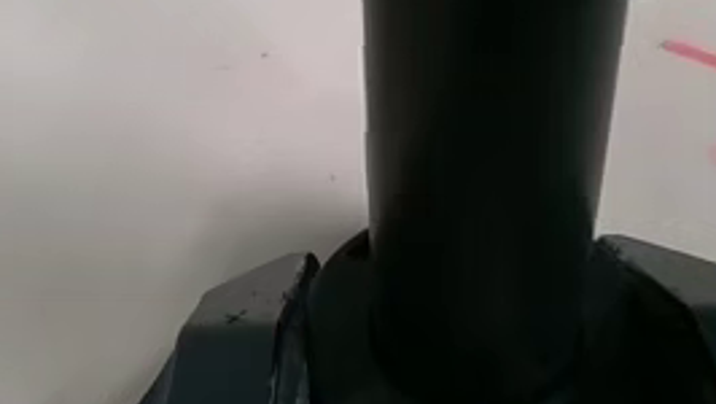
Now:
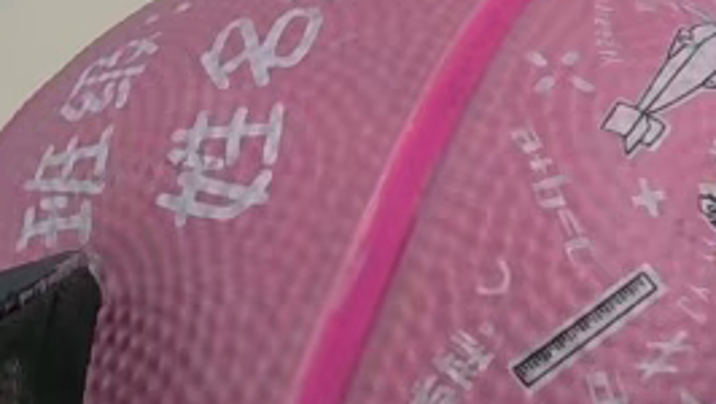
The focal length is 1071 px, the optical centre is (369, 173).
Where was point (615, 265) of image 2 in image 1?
out of view
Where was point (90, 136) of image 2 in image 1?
out of view
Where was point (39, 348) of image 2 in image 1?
on the gripper
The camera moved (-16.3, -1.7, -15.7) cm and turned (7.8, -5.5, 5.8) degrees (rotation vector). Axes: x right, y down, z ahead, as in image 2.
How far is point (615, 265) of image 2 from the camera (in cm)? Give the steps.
Match in image 1: out of view, so can't triangulate
Depth by eye ~ 8.8 cm
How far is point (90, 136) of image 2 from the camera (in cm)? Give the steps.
Match in image 1: out of view, so can't triangulate
Depth by eye ~ 11.3 cm
